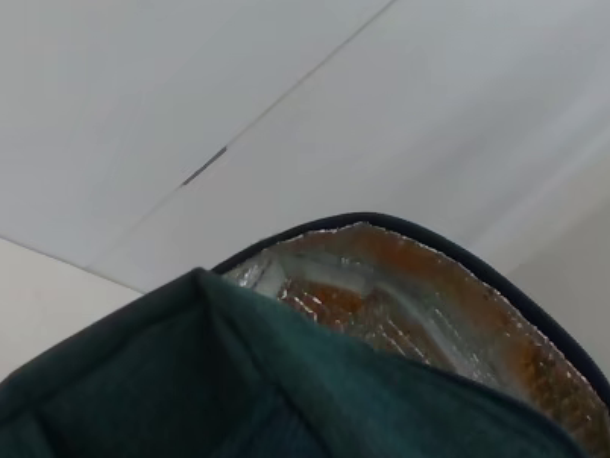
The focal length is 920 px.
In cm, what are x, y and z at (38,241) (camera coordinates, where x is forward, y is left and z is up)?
(62.1, 18.1, -0.9)

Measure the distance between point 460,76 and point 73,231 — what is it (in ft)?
1.213

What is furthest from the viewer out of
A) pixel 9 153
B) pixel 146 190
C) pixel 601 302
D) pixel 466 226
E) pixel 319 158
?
pixel 601 302

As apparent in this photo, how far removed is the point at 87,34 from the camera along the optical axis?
1.605 feet

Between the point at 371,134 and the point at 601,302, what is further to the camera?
the point at 601,302

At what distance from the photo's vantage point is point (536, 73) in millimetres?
921

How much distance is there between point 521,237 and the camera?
4.672 ft

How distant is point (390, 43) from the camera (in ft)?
2.273

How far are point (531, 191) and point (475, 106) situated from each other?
389 mm

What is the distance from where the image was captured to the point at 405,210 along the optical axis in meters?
1.000

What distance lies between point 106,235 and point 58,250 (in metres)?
0.037

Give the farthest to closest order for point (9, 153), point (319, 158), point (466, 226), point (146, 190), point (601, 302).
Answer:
point (601, 302)
point (466, 226)
point (319, 158)
point (146, 190)
point (9, 153)

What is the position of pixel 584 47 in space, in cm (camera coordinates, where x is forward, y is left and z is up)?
(94.3, -27.3, 17.7)

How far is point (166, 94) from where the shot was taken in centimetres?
57.3

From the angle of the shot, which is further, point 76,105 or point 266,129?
point 266,129

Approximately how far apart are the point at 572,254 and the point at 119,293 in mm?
1093

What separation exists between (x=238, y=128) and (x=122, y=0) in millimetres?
184

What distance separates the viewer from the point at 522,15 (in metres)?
0.796

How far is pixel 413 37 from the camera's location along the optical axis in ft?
2.323

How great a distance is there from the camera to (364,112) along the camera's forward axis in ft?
2.489

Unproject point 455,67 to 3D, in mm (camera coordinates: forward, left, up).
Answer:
(795, -126, 135)

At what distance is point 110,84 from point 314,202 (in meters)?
0.334

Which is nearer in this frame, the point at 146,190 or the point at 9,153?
the point at 9,153
